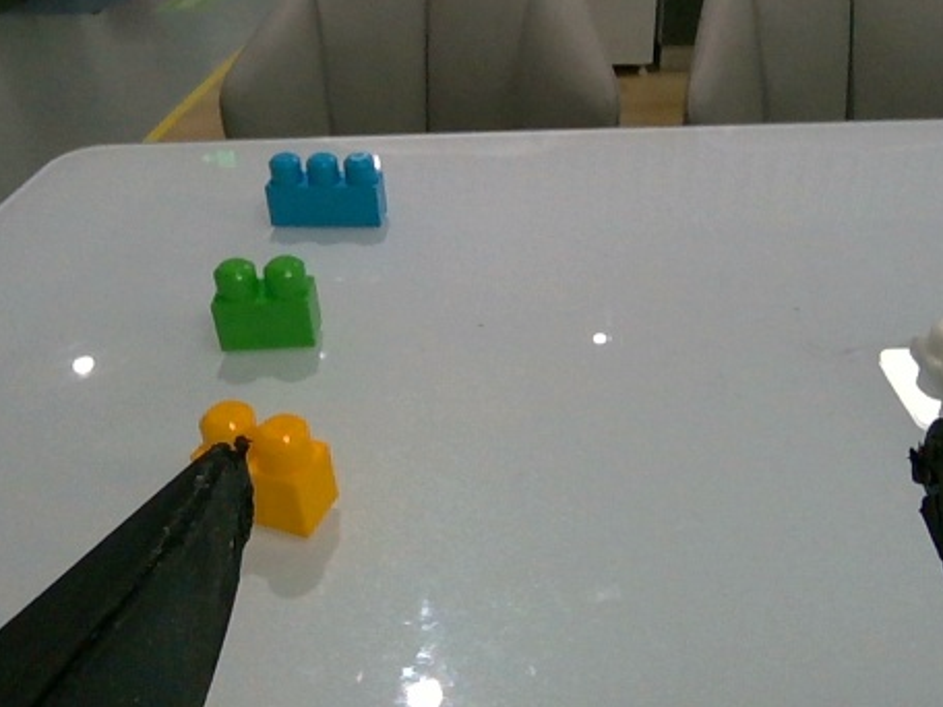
The off-center distance of the yellow block at (x=274, y=459) from the gripper centerline is 4 inches left.
The yellow block at (x=274, y=459) has a depth from the camera of 16 inches.
Aligning the fingers with the yellow block at (x=274, y=459), as seen in the wrist camera, takes a vertical move of 8 inches down.
